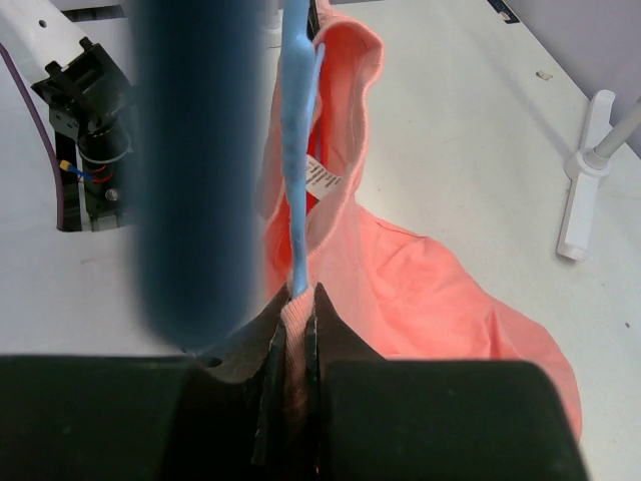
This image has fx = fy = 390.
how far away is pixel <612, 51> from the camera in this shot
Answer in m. It's roughly 0.654 m from the lens.
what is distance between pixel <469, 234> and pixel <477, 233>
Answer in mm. roughly 12 mm
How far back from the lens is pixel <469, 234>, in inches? Depth: 20.9 in.
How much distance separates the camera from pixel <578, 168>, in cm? Somewhere near 58.2 cm.
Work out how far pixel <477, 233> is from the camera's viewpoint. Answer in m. Roughly 0.533 m from the viewpoint.
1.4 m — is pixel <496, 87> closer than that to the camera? yes
